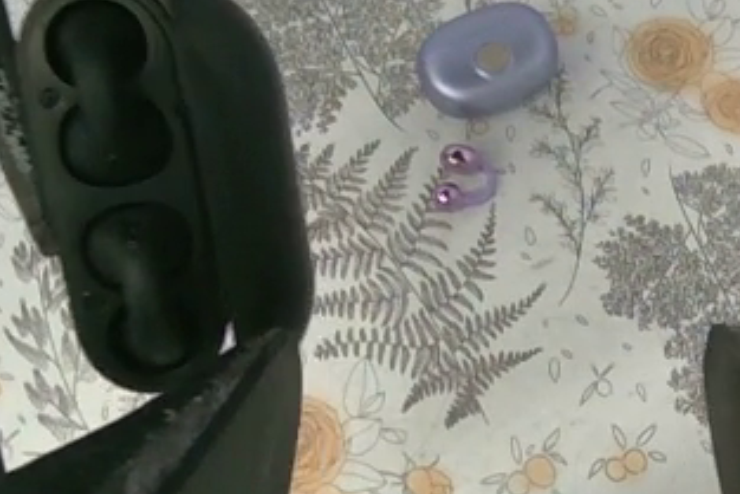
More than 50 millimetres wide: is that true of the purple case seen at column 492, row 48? yes
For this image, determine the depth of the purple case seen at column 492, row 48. 448 millimetres
